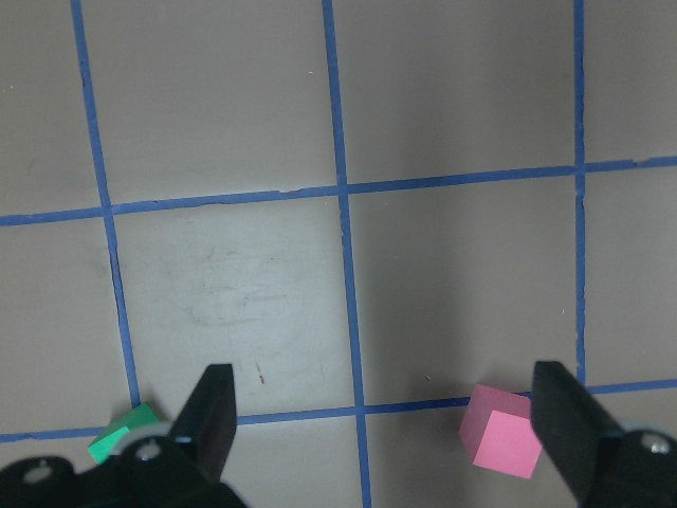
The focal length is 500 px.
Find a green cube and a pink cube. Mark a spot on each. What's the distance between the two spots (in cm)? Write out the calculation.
Green cube: pixel (142, 415), depth: about 52.7 cm
Pink cube: pixel (499, 439), depth: about 48.5 cm
Difference across the image: about 36.8 cm
Depth difference = 52.7 - 48.5 = 4.2 cm
Distance = sqrt(difference across the image^2 + depth difference^2) = sqrt(36.8^2 + 4.2^2) = 37.0 cm
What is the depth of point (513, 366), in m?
0.534
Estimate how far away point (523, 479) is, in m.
0.555
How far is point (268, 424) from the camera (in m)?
0.544
